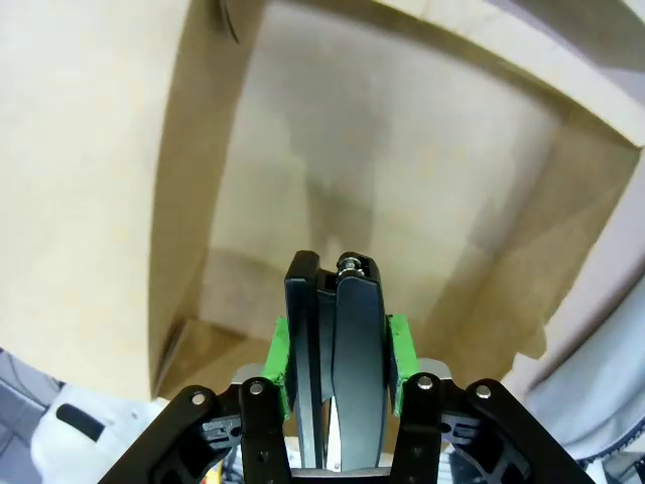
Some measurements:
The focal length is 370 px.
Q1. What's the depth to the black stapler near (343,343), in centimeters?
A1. Depth: 13.0cm.

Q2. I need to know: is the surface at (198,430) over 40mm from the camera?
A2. yes

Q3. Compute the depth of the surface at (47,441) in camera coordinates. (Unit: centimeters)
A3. Depth: 26.2cm.

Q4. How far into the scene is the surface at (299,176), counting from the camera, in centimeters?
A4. Estimated at 21.2cm.

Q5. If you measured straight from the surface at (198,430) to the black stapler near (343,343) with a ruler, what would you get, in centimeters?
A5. About 5.9cm, straight-line.

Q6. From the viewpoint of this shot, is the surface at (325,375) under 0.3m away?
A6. yes

